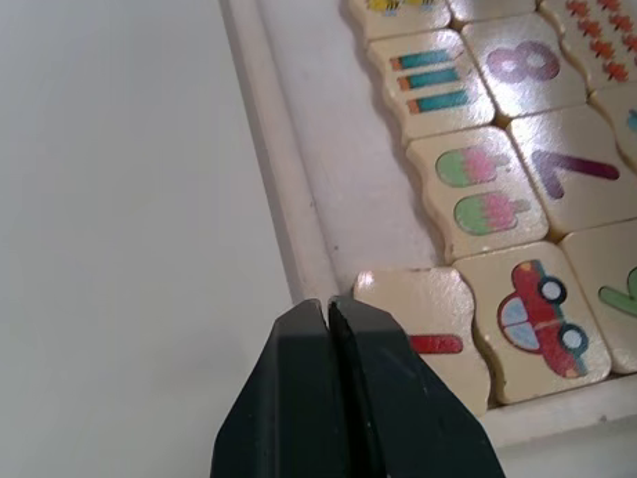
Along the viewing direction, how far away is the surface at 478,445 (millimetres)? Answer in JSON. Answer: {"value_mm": 65}
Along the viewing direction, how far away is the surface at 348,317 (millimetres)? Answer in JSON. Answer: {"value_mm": 87}
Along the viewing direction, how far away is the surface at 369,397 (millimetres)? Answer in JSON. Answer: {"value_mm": 69}
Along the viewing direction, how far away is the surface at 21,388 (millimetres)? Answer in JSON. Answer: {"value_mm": 117}
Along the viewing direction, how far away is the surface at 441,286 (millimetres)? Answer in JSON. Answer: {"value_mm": 134}
